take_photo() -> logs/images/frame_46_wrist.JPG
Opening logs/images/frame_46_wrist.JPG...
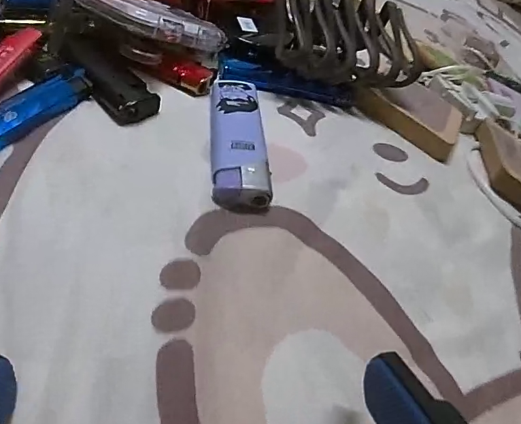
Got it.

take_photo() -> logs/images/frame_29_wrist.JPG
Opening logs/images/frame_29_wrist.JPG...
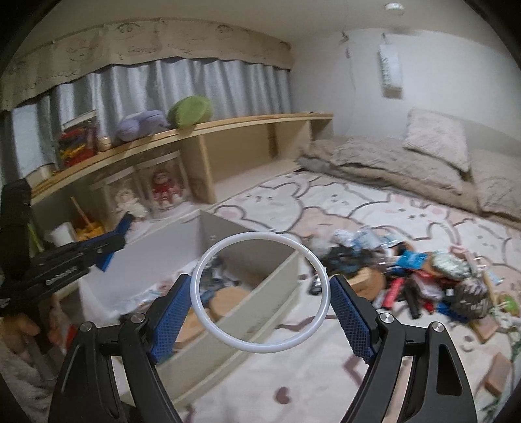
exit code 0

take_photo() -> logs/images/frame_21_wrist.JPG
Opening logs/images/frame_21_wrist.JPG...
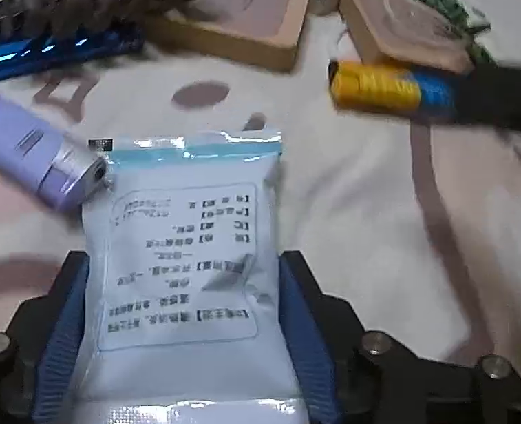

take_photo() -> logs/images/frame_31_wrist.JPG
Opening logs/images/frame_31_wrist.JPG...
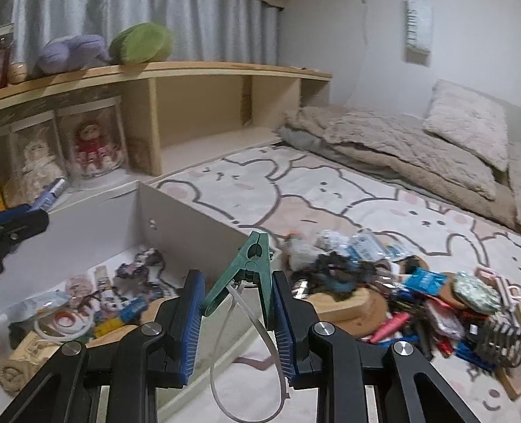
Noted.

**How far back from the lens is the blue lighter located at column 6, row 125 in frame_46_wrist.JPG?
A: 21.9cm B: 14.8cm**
B

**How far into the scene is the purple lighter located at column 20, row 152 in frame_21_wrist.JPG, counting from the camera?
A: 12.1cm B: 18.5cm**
A

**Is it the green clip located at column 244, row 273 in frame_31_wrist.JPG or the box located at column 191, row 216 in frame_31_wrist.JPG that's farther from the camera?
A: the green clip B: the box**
B

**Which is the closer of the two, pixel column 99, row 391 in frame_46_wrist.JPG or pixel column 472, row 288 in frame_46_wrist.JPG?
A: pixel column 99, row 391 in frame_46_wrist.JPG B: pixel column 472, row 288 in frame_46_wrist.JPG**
A

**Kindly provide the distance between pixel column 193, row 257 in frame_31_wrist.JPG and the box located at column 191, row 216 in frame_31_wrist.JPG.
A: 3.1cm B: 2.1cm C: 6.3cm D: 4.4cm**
C

